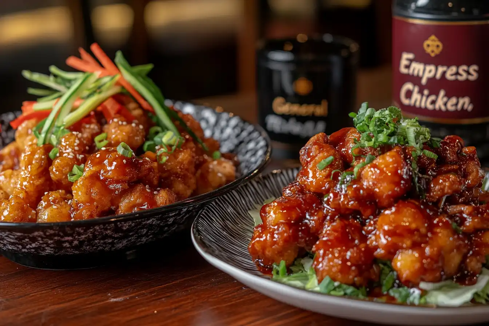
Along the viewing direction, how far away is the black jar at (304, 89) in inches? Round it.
Around 27 in.
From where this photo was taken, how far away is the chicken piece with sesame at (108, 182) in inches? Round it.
Around 20 in.
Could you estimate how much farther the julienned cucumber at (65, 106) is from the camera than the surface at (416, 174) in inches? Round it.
Around 4 in.
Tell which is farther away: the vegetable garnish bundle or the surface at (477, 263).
The vegetable garnish bundle.
